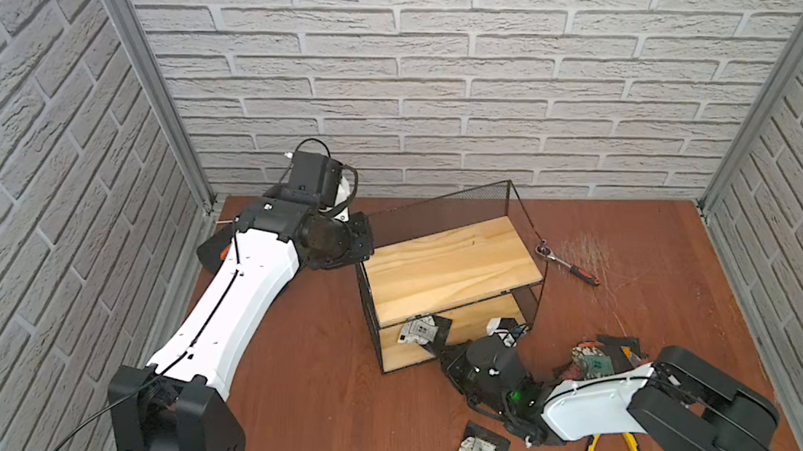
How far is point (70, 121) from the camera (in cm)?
79.7
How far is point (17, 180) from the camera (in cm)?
69.0
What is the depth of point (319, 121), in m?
1.103
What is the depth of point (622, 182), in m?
1.232
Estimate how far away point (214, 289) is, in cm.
51.6
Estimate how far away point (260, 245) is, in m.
0.554
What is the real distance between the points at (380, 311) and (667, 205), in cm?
76.7
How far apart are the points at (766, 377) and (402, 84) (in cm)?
87.3
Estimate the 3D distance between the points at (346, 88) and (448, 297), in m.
0.479
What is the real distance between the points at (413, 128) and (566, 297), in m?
0.475
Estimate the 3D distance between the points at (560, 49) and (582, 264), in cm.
43.2
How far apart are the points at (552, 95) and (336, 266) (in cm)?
58.6
